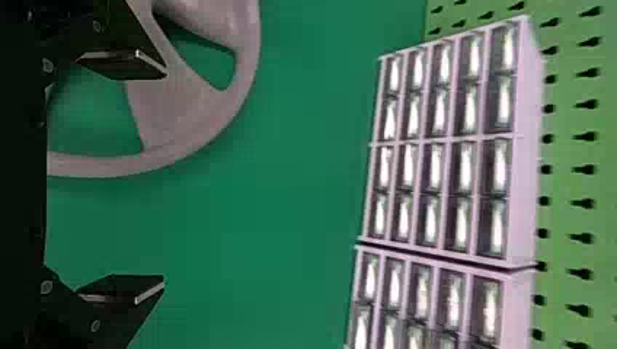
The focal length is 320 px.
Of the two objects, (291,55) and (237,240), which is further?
(291,55)

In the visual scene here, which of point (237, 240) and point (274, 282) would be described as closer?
point (237, 240)

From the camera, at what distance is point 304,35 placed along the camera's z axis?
1.456 ft

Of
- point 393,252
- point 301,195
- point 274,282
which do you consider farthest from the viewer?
point 393,252

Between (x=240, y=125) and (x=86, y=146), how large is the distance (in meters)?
0.158

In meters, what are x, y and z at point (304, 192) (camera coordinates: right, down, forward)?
(-0.008, 0.021, 0.449)

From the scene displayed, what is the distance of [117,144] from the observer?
12.18 inches

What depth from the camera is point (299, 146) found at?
0.442 m

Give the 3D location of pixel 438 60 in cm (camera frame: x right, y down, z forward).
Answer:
(19.9, -18.2, 48.4)

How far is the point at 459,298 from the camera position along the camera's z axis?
39.6 cm

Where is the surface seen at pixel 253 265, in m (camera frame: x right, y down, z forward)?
(-0.071, 0.111, 0.396)

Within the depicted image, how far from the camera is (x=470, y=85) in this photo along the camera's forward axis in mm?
436

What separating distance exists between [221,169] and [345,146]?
0.215m

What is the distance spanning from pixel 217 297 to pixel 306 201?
17.0 cm

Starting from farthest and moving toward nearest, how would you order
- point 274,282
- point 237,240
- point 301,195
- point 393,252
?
point 393,252, point 301,195, point 274,282, point 237,240

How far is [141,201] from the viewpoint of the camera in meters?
0.312

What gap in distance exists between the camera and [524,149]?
41.7 cm

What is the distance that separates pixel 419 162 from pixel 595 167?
0.248 metres

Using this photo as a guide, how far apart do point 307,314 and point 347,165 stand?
0.234 metres

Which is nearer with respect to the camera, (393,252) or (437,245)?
(437,245)

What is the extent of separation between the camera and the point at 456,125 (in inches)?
17.62

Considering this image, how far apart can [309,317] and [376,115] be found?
34.7cm

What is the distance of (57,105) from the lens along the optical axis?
28.1 centimetres
